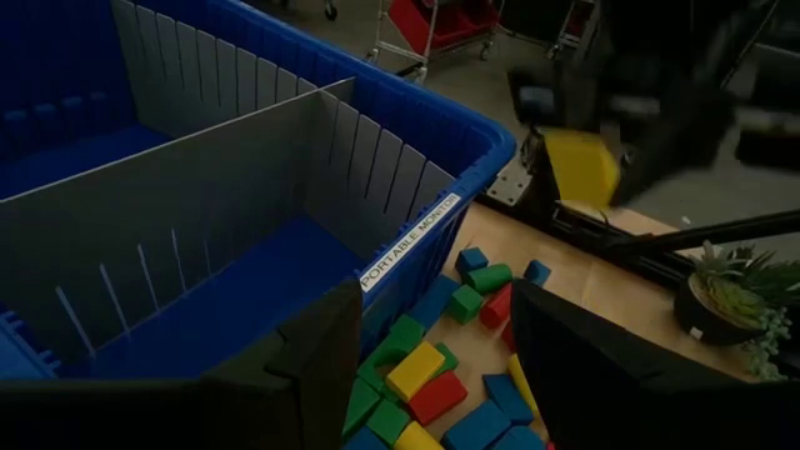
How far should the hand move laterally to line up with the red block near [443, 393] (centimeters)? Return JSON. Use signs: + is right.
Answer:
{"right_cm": 2.9}
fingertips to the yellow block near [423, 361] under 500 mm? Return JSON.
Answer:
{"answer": true}
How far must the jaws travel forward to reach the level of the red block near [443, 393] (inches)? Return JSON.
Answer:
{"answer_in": 8.8}
